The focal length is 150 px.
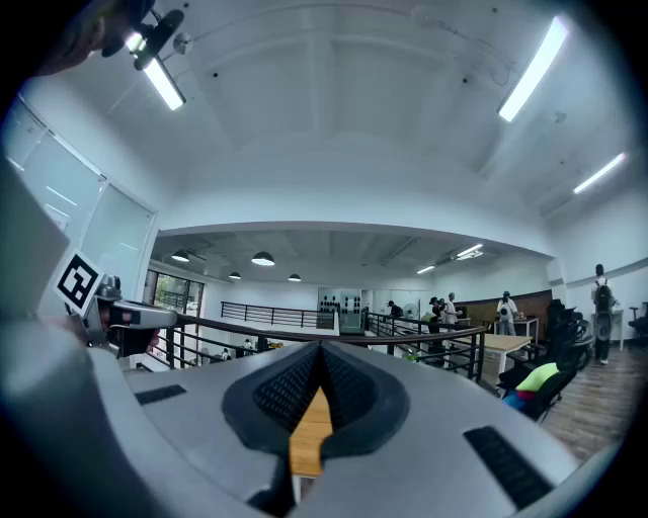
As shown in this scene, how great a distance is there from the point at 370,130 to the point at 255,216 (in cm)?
202.6

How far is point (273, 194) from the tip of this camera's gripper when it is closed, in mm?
1930

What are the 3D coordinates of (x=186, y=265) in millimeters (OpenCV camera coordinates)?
(-4591, 6, 4188)

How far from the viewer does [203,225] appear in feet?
5.42

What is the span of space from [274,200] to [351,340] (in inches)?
67.23

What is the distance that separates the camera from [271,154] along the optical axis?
1924 mm

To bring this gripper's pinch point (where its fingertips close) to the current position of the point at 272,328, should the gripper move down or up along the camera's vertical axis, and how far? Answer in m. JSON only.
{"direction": "down", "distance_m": 2.859}

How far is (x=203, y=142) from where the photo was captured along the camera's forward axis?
1.69 meters

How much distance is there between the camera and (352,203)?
162.1 cm

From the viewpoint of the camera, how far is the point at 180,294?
197.66 inches

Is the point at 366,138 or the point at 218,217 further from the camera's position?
the point at 366,138

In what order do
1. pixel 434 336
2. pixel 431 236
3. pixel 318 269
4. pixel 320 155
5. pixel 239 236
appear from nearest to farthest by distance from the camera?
pixel 434 336, pixel 431 236, pixel 320 155, pixel 239 236, pixel 318 269

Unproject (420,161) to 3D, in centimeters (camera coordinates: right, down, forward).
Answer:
(146.2, -155.9, 181.0)

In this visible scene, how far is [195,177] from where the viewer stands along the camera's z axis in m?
1.94

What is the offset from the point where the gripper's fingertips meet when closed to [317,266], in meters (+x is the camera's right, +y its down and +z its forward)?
(-0.249, 0.008, 6.990)

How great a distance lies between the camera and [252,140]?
190.7cm

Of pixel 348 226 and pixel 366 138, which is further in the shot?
pixel 366 138

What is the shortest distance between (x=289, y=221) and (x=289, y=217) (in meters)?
0.05

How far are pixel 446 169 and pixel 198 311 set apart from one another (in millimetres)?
9338

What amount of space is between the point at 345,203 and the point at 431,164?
1654 millimetres

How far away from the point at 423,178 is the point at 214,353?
30.620ft

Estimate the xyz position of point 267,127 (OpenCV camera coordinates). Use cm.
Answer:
(-82.0, -205.0, 176.2)

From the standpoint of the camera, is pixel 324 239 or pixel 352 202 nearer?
pixel 352 202

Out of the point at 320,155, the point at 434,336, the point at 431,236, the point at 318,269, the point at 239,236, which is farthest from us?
the point at 318,269

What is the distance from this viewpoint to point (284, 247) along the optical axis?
229.38 inches

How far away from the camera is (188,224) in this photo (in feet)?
5.50

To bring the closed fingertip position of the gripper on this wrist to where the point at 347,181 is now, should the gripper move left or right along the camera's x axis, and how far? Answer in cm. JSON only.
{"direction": "right", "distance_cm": 30.9}
